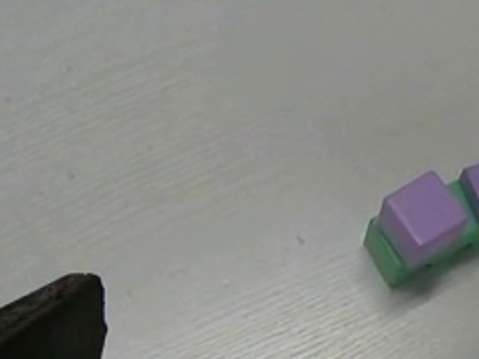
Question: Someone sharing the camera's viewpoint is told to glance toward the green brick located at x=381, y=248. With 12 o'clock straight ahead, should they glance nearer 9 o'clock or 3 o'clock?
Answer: 3 o'clock

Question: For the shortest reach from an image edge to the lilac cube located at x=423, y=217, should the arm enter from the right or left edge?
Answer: Right

